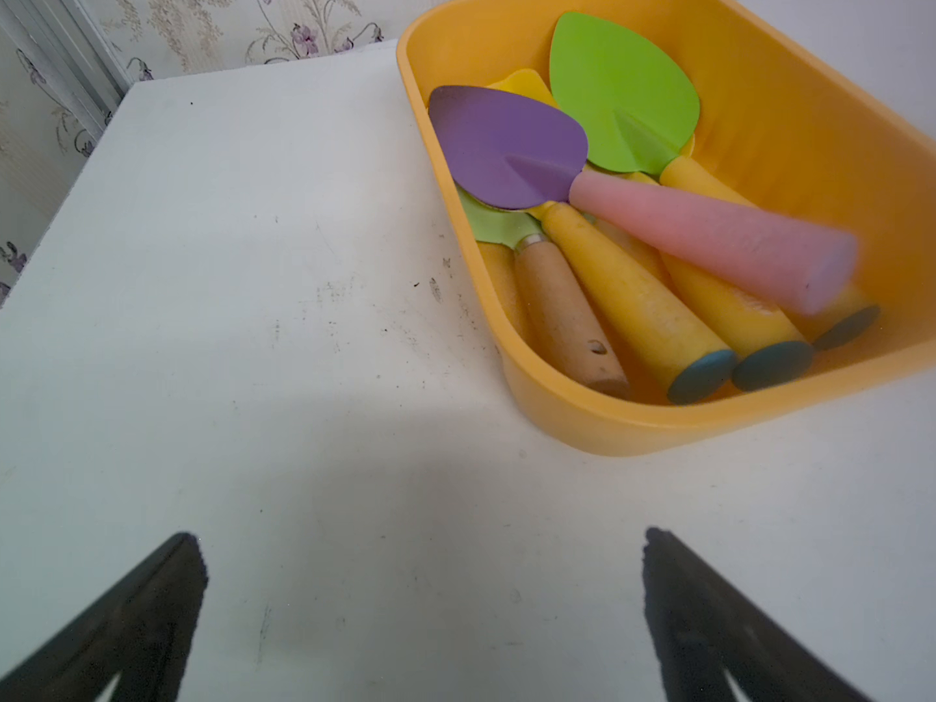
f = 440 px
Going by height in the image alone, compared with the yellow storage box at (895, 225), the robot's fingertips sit lower.
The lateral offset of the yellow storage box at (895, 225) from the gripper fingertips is 169 mm to the right.
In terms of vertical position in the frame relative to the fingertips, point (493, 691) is further down.
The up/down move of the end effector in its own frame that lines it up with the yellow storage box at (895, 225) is 41 mm up.
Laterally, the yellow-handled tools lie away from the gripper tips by 76 mm to the right.
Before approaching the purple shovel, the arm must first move 43 mm to the right and 54 mm up.
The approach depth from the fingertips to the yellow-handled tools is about 81 mm.
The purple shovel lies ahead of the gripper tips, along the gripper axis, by 187 mm.
